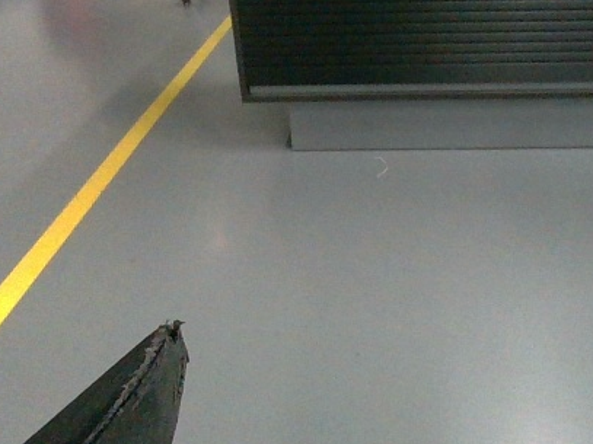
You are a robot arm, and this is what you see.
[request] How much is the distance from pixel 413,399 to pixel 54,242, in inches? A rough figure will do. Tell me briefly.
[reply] My estimate is 30 inches.
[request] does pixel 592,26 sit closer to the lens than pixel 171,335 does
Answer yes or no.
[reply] no
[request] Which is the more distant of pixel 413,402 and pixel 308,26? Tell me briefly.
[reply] Pixel 308,26, I'd say.
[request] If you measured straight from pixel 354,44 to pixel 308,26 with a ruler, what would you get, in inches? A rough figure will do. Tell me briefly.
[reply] approx 4 inches
